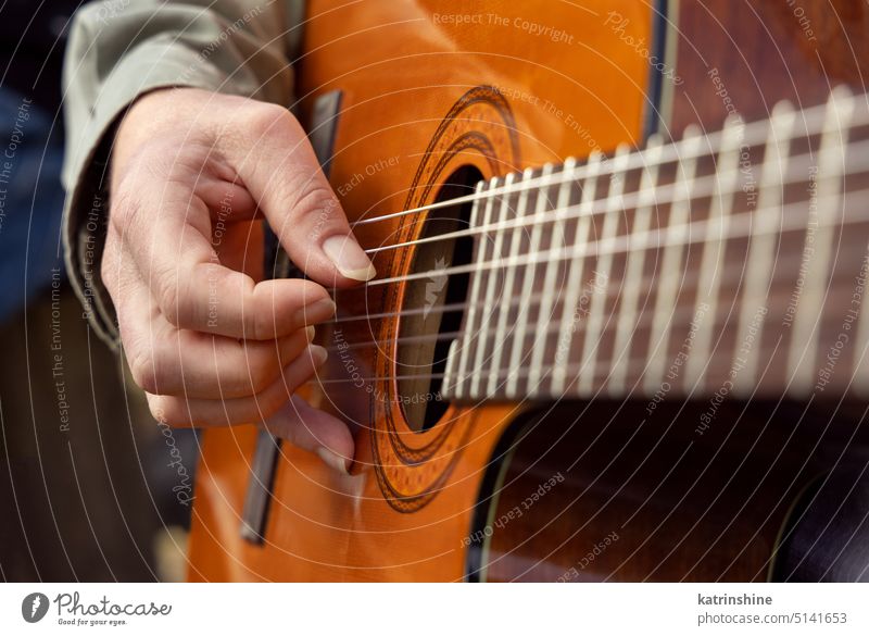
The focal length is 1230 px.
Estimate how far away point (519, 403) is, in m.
0.309
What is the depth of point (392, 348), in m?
0.348
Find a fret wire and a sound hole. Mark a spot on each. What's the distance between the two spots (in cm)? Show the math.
Fret wire: pixel (821, 240), depth ≈ 26.0 cm
Sound hole: pixel (435, 306), depth ≈ 33.7 cm
Offset in the image plane ≈ 8.3 cm
Depth offset = 33.7 - 26.0 = 7.7 cm
Total distance = √(offset in the image plane² + depth offset²) = √(8.3² + 7.7²) = 11.3 cm
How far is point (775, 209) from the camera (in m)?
0.266
